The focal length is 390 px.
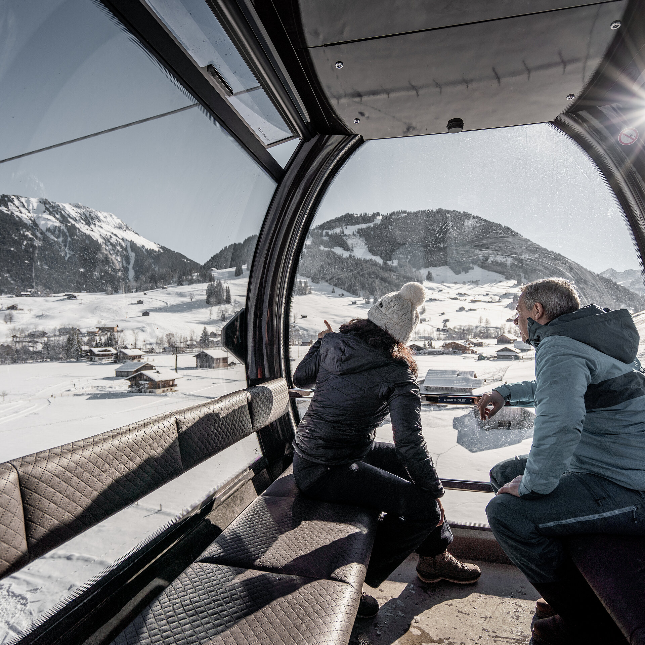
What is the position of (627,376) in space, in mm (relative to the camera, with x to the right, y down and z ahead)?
(1220, 215, 1570)

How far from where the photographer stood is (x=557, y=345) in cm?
157

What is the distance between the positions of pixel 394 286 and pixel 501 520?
1831 mm

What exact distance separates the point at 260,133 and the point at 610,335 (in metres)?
2.09

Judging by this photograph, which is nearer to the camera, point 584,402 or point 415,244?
point 584,402

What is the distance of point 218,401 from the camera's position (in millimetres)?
2088

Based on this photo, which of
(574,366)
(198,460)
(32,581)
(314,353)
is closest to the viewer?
(32,581)

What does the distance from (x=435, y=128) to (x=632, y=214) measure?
1.31 m

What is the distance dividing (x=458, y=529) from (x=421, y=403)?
0.83 m

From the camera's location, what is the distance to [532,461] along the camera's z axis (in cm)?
153

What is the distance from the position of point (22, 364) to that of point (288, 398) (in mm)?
1901

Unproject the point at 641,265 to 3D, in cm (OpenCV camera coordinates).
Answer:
(197, -35, 241)

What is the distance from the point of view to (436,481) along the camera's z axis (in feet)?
6.13

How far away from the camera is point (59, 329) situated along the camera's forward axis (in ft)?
4.47

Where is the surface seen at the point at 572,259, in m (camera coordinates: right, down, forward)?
(1.66, -0.42, 2.60)

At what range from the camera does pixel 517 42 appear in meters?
1.68

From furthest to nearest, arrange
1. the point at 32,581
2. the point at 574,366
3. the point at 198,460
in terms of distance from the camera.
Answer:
the point at 198,460
the point at 574,366
the point at 32,581

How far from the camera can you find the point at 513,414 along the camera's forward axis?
8.89 feet

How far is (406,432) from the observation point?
1752 millimetres

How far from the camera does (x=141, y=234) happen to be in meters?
1.74

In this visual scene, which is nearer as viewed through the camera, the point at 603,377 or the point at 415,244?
the point at 603,377

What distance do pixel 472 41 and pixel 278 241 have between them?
70.3 inches

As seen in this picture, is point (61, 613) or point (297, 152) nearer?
point (61, 613)
